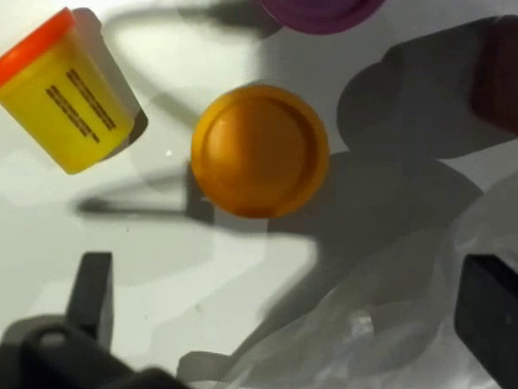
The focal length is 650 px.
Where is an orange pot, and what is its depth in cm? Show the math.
Pixel: (260, 152)
Edges: (191, 151), (328, 151)
Size in the image = 328 - 191 = 137 px
Physical size ≈ 5.1 cm
Depth = focal length · physical size / size in the image = 650 · 5.1 / 137 = 24.2 cm
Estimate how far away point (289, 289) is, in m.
0.32
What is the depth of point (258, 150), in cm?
24.4
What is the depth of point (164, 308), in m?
0.33
